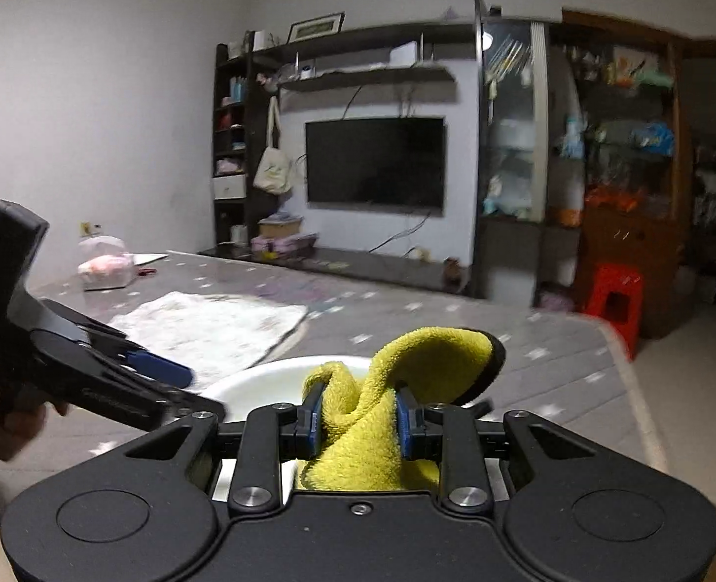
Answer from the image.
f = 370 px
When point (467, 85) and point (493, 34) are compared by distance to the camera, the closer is point (493, 34).
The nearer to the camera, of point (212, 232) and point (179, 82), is point (179, 82).
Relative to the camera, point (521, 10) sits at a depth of 1.64 meters.
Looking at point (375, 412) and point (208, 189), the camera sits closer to point (375, 412).
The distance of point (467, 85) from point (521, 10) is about 0.68 meters.
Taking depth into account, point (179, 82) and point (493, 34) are 2.16 meters apart.
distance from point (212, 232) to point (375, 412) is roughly 3.01 meters
